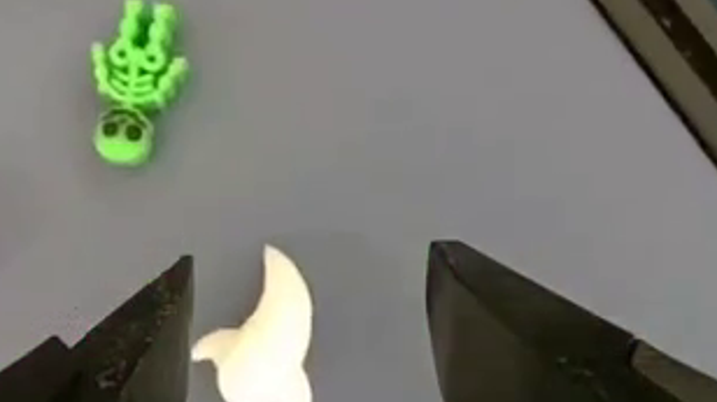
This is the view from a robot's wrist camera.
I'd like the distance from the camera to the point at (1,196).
15.1 centimeters

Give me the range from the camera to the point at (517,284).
9.3 centimeters

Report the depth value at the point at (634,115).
16.8 centimeters

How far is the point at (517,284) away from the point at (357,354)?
7.0 centimeters

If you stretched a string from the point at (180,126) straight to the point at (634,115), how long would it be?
9.5 centimeters

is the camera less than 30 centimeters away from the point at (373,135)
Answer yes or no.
yes

